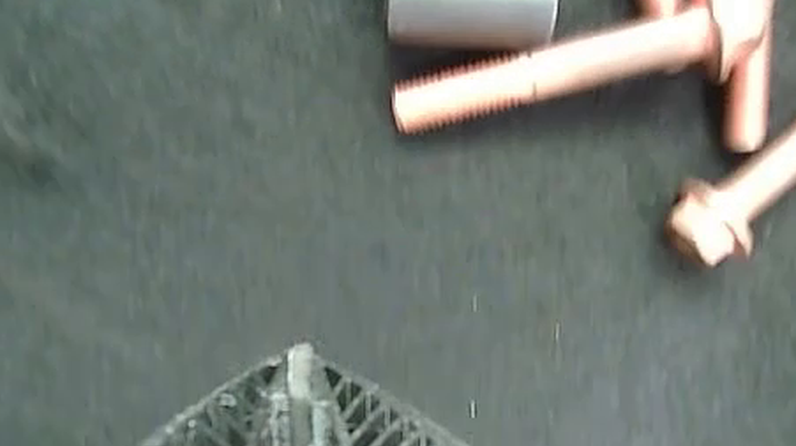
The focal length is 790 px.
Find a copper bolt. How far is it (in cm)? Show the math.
Position in the image: (719, 29)
Edge pixels: (432, 128), (765, 8)
Size in the image = √((765 - 432)² + (128 - 8)²) = 354 px
Real size ≈ 6.9 cm
Distance = focal length · real size / size in the image = 790 · 6.9 / 354 = 15.4 cm
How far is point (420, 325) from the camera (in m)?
0.183
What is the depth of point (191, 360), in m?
0.182
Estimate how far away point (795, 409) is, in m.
0.191
